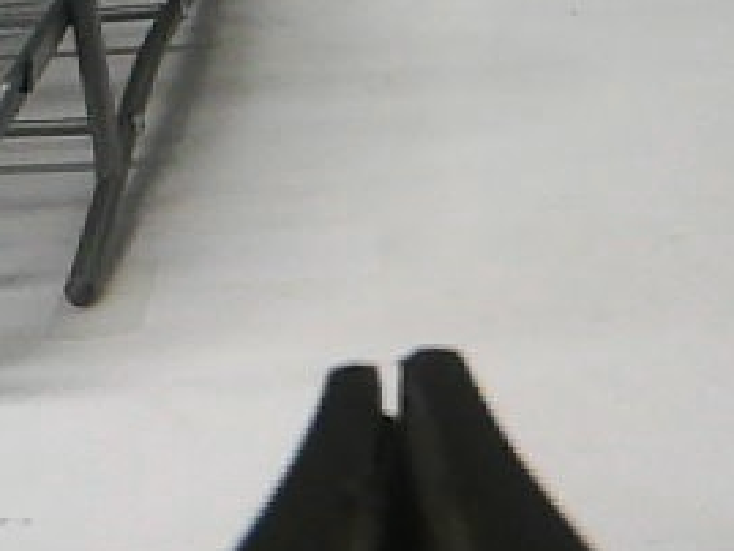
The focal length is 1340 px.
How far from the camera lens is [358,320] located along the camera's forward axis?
427mm

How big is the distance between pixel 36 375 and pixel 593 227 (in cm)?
18.6

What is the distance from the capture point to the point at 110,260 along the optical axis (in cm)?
46.5

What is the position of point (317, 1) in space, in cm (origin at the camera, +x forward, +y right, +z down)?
(61.9, -2.3, -12.8)

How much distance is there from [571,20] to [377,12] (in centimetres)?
8.9

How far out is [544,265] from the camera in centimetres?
43.9

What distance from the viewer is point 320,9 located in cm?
61.3

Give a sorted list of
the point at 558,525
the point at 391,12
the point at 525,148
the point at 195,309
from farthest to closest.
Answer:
the point at 391,12
the point at 525,148
the point at 195,309
the point at 558,525

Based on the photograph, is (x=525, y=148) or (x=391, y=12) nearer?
(x=525, y=148)

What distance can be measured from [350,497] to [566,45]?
0.492m

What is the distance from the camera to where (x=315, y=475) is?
9.4 cm

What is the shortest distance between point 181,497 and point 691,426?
13.9cm

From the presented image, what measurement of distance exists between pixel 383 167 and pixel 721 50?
156 millimetres

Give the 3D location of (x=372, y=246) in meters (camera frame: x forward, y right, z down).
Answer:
(0.457, 0.002, -0.010)

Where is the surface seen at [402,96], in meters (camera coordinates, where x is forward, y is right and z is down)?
(0.541, 0.014, -0.072)

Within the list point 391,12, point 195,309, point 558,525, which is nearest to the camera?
point 558,525

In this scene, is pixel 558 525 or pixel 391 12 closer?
pixel 558 525

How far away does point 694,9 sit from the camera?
57.7cm

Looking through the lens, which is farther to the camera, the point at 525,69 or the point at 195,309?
the point at 525,69

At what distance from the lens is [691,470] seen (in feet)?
1.190

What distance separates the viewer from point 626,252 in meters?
0.442

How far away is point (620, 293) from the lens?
0.425 metres
